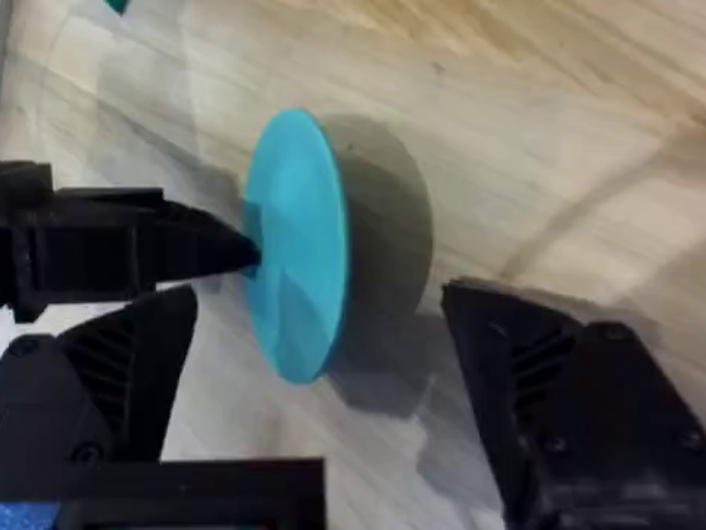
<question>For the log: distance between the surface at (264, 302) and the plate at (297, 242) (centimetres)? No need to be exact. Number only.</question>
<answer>5</answer>
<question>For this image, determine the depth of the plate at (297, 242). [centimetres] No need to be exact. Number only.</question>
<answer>22</answer>
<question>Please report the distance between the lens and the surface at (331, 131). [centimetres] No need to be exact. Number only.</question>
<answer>25</answer>
